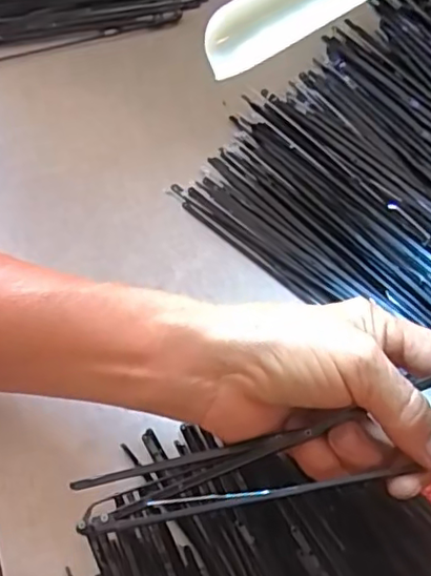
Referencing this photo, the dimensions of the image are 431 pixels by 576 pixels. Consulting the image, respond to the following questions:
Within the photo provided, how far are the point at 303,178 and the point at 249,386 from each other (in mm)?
183

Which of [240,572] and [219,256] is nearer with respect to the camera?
[240,572]

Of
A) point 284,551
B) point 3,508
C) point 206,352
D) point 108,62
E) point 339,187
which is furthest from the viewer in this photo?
point 108,62

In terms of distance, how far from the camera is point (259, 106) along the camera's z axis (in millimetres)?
417

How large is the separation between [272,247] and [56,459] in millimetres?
169

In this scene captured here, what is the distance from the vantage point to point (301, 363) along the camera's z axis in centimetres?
22.9

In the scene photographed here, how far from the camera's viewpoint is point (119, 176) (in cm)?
41.4

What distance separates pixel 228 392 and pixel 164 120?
0.256 meters

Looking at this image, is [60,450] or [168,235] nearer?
[60,450]

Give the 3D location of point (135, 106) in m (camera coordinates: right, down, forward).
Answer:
(-0.056, -0.125, 0.447)

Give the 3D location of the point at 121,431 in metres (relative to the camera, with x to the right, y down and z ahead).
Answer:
(-0.048, 0.073, 0.322)

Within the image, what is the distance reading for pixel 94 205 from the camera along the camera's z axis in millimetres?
401

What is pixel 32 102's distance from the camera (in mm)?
450

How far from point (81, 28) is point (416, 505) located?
0.398m

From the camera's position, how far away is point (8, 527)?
0.297 m

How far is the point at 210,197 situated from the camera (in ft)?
1.299

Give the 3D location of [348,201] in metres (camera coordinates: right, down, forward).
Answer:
(0.077, -0.050, 0.368)

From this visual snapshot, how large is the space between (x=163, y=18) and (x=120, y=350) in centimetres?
33.1

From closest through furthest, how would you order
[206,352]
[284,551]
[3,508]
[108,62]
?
1. [206,352]
2. [284,551]
3. [3,508]
4. [108,62]

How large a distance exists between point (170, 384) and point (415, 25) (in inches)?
13.23

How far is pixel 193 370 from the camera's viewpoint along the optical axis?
23.8 centimetres

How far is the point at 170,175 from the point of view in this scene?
1.336 feet
